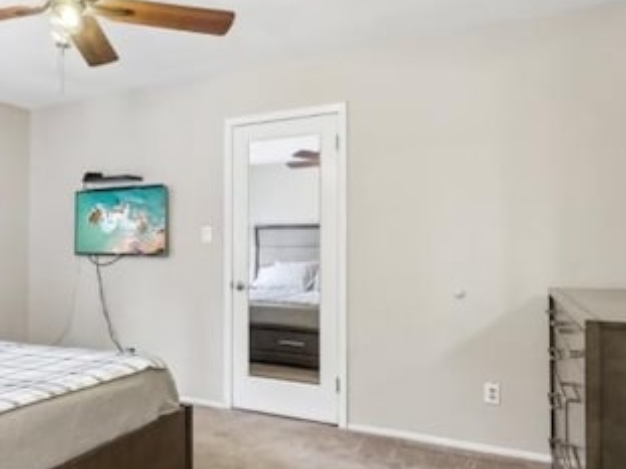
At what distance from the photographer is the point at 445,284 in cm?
358

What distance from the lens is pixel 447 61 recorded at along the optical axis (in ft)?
12.0

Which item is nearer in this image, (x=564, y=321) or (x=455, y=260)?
(x=564, y=321)

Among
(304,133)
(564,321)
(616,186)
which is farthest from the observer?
(304,133)

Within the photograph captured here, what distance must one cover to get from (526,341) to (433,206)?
2.96ft

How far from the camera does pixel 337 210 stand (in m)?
3.82

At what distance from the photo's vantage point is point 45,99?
4517 mm

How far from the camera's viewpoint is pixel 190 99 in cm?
424

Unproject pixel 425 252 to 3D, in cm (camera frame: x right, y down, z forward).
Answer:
(63, 12, 363)

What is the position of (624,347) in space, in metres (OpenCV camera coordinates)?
(0.76, 0.29, 1.63)

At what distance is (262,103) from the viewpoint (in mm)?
4044

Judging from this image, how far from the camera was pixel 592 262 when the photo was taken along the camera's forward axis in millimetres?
3350

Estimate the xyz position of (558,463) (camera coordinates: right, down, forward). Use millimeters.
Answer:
(1044, 1022, 2754)

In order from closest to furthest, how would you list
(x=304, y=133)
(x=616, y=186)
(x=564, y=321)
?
(x=564, y=321) → (x=616, y=186) → (x=304, y=133)

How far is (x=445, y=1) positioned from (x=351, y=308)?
1794 mm

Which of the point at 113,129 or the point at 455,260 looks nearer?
the point at 455,260

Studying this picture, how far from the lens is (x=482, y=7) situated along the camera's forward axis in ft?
11.0

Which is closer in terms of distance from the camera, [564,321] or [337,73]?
[564,321]

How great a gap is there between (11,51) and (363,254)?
258cm

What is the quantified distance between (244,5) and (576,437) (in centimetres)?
245

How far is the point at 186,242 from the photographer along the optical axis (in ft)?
13.8

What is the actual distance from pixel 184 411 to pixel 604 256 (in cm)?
230

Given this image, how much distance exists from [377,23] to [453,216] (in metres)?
1.19
